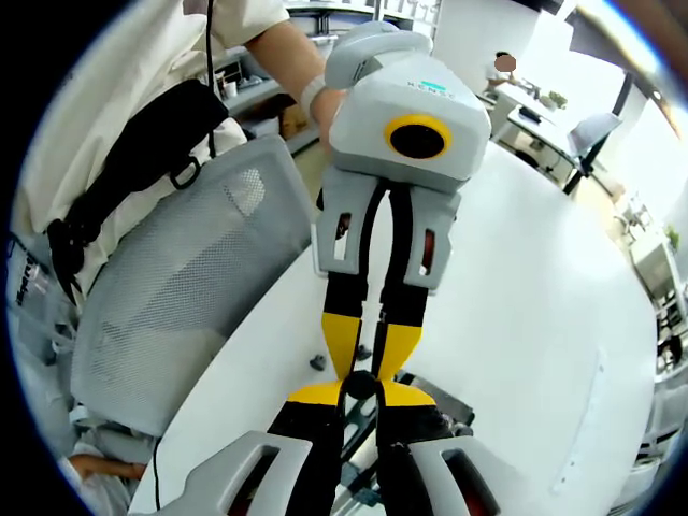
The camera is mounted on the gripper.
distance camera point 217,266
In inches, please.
10.5 in.
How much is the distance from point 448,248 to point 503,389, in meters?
I get 0.252 m.
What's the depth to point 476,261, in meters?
Depth: 0.320 m.
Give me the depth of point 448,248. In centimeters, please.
Somewhere near 12.7 cm.
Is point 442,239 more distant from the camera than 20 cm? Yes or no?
No.
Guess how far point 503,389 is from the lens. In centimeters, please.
About 23.2 cm.
